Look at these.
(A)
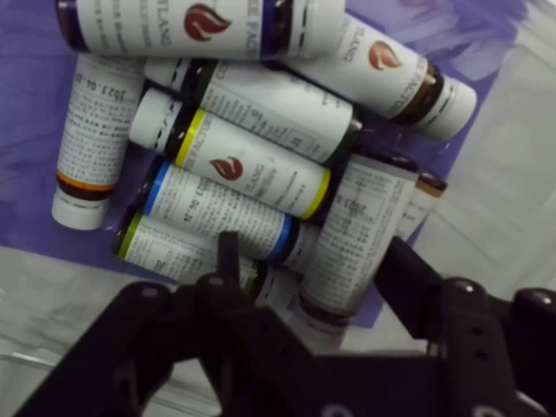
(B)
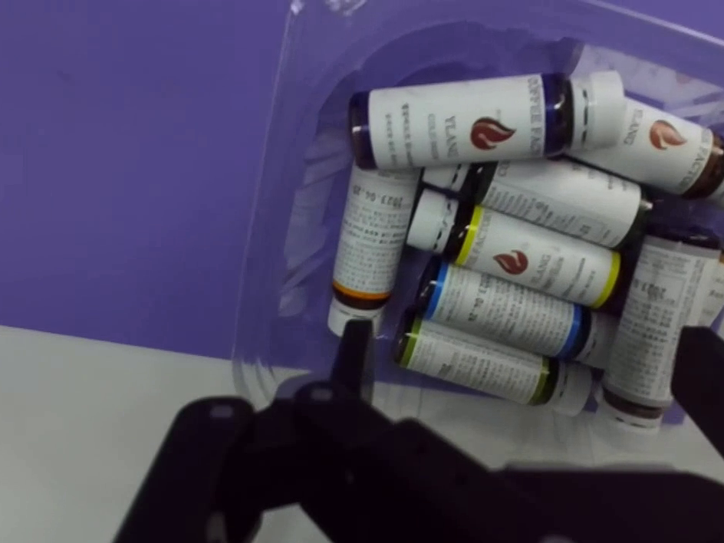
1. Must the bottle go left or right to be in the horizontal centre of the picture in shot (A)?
right
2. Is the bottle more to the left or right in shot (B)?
right
